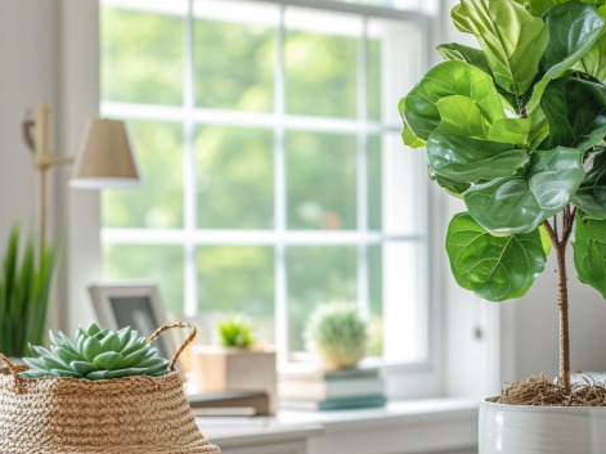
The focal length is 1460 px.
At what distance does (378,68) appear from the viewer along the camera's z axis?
392 cm

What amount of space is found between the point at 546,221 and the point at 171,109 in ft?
7.22

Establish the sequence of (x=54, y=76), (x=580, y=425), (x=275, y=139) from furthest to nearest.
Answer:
(x=275, y=139), (x=54, y=76), (x=580, y=425)

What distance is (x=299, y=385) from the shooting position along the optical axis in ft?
11.5

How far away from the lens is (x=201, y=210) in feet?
21.3

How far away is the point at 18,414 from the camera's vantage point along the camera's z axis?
4.83ft

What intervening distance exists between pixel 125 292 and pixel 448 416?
1033 millimetres

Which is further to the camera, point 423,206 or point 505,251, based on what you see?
point 423,206

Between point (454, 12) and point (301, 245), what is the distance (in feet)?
7.63

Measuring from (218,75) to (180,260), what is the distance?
2.93 ft

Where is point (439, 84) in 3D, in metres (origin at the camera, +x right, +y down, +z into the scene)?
(0.13, -0.13, 1.37)

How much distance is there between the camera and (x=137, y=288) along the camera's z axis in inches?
120

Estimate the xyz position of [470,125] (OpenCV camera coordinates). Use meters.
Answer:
(0.15, -0.09, 1.34)

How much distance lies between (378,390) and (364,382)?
63mm

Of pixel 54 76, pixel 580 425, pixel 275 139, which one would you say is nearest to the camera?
pixel 580 425

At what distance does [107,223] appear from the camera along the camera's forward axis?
6430 mm

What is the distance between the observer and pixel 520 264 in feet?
4.51

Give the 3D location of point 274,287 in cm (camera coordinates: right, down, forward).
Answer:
(-7, 15, 366)

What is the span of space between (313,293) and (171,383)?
248 cm

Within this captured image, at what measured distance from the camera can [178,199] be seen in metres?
8.45

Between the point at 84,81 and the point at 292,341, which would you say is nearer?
the point at 84,81

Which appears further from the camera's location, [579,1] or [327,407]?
[327,407]

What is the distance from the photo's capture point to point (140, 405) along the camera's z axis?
1476 millimetres
